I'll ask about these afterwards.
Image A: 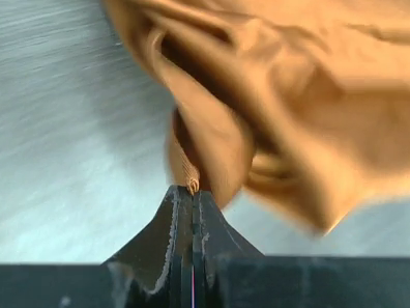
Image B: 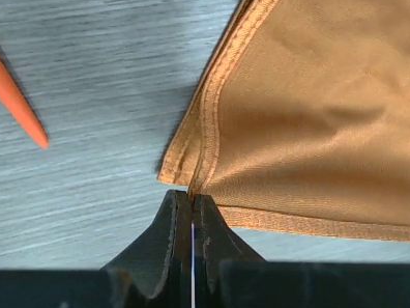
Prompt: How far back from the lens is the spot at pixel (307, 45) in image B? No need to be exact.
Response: Its depth is about 0.15 meters.

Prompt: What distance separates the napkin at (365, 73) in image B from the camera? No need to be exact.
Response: I'd say 0.17 meters.

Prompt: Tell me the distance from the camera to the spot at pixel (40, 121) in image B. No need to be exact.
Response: Approximately 0.15 meters.

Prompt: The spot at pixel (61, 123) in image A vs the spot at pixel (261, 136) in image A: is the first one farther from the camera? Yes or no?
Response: Yes

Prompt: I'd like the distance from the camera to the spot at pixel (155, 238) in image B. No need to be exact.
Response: I'd estimate 0.10 meters.

